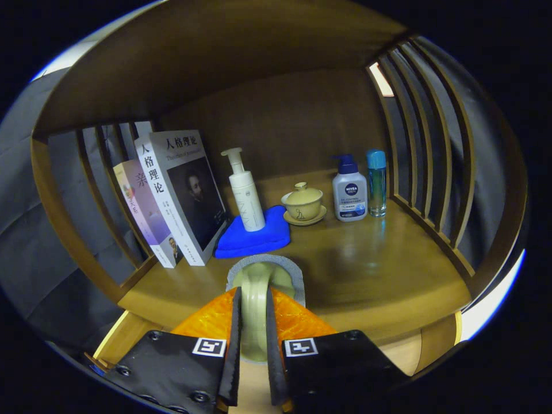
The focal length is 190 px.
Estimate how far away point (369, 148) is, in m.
0.331
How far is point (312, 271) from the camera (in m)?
0.241
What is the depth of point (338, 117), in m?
0.318
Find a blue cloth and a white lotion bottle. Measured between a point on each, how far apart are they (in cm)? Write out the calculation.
Blue cloth: pixel (241, 243), depth: about 31.6 cm
White lotion bottle: pixel (241, 179), depth: about 32.6 cm
Difference in the image plane: about 12.8 cm
Depth difference = 32.6 - 31.6 = 1.0 cm
Total distance = sqrt(difference in the image plane^2 + depth difference^2) = sqrt(12.8^2 + 1.0^2) = 12.8 cm
